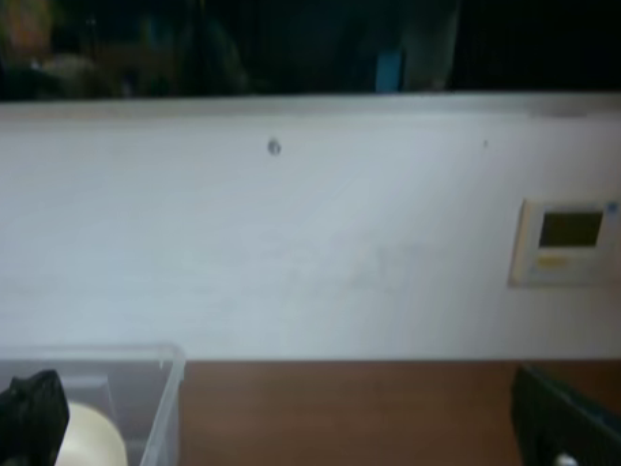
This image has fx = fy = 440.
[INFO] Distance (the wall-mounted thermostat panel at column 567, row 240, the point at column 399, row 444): 36.7cm.
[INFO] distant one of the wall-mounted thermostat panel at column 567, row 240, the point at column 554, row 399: The wall-mounted thermostat panel at column 567, row 240.
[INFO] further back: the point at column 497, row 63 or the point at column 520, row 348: The point at column 520, row 348.
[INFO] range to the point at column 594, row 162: 61.3cm.
